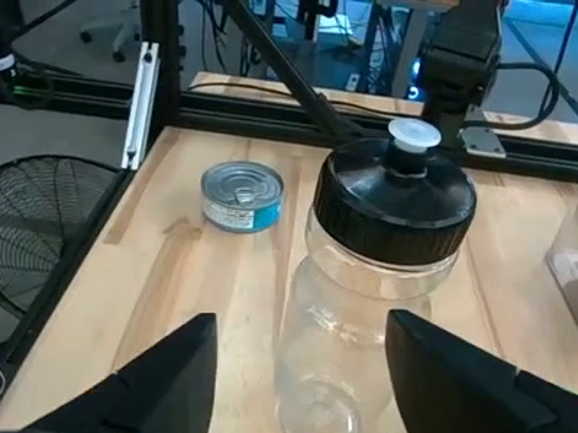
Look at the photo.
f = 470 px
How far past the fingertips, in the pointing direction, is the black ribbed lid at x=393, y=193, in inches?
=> approx. 3.4 inches
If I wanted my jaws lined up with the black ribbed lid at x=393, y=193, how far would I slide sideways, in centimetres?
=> right: 3.9 centimetres
